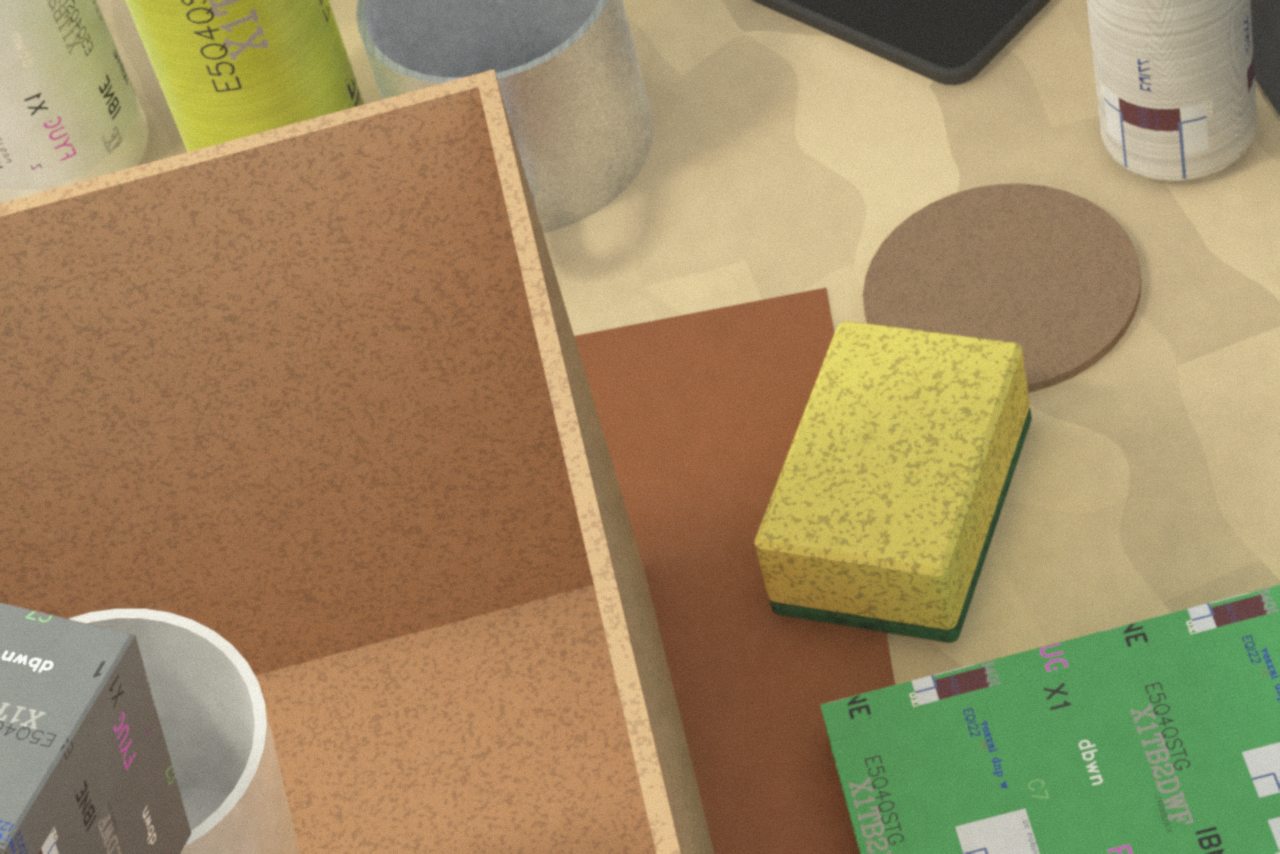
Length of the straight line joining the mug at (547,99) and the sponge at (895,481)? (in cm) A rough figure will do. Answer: about 20 centimetres
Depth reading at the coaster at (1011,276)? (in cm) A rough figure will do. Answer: about 108 centimetres
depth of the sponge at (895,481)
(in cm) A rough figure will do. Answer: about 99 centimetres
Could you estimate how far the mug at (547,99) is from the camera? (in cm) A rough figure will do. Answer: about 110 centimetres
